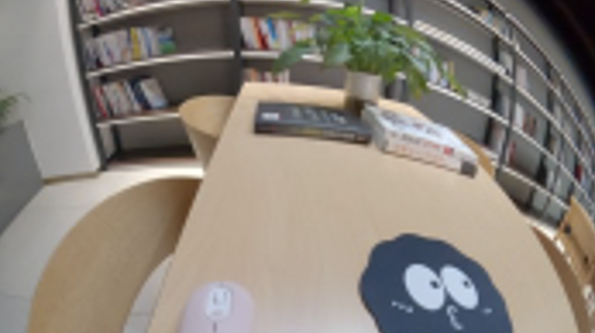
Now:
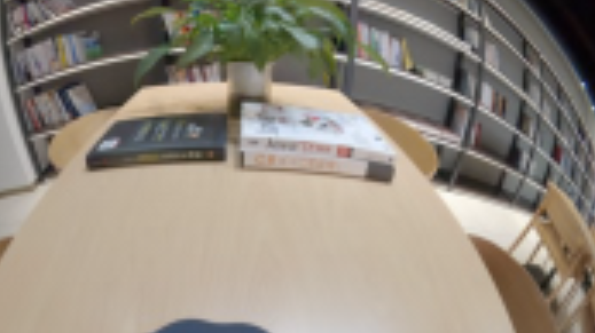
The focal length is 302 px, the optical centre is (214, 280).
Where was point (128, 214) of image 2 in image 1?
[322, 167]
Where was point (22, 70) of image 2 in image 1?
[91, 57]
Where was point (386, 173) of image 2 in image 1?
[472, 171]
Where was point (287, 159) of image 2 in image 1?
[413, 150]
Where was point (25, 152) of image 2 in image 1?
[91, 139]
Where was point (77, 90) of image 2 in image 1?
[148, 84]
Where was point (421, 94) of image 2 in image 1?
[464, 113]
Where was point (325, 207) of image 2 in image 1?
[446, 185]
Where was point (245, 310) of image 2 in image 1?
[435, 234]
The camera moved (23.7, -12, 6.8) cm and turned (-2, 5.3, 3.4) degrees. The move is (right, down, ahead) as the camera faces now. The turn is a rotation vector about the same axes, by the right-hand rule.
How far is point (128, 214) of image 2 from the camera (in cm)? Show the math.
Match in image 1: (322, 167)
Lens distortion: too large to triangulate
Estimated depth: about 38.5 cm
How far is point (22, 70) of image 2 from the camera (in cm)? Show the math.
Match in image 1: (91, 57)
Lens distortion: too large to triangulate
Estimated depth: about 137.6 cm
